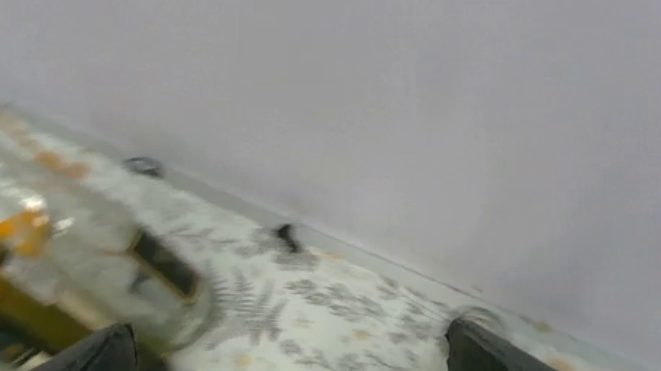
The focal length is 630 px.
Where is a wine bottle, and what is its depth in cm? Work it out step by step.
Position in the image: (123, 273)
Edges: (46, 258), (103, 195)
Apparent size = √((103 − 46)² + (258 − 195)²) = 85 px
Real size ≈ 7.1 cm
Depth = focal length × real size ÷ apparent size = 630 × 7.1 ÷ 85 = 52.6 cm
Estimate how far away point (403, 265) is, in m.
0.68
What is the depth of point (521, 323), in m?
0.65
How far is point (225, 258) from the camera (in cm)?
68.0
